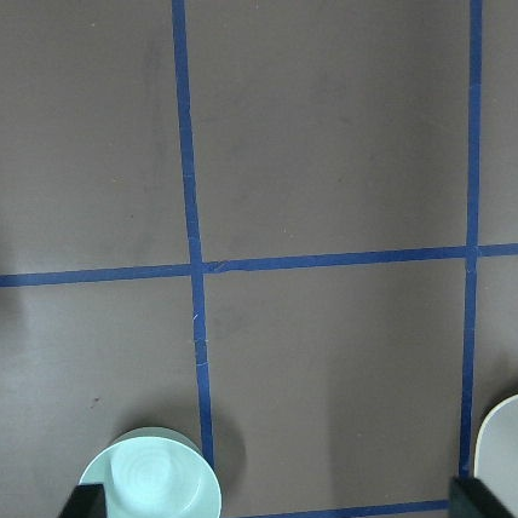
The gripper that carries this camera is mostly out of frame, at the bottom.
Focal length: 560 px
- the mint-green bowl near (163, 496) left/right from fingers (meters): 0.076 to the left
- axial distance tip to the mint-green bowl (meters): 0.335
